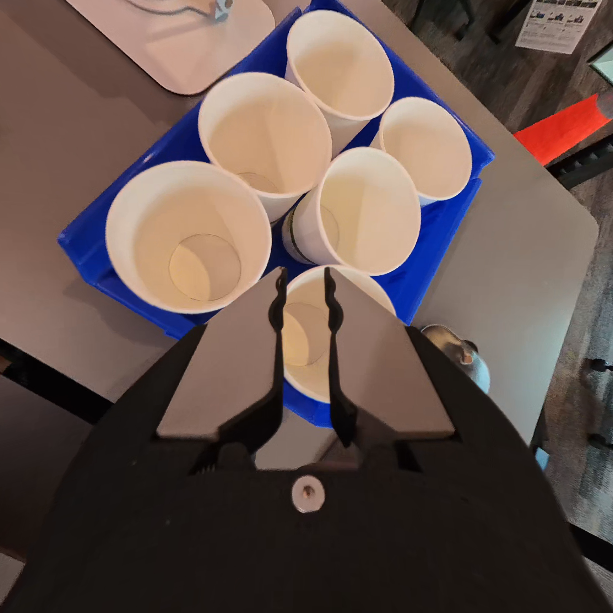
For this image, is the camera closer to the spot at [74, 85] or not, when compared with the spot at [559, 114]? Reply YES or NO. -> YES
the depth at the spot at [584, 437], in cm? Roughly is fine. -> 147 cm
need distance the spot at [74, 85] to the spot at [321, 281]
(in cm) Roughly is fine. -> 29 cm
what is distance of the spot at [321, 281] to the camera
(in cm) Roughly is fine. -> 22 cm
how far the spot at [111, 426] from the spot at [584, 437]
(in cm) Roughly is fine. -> 212 cm
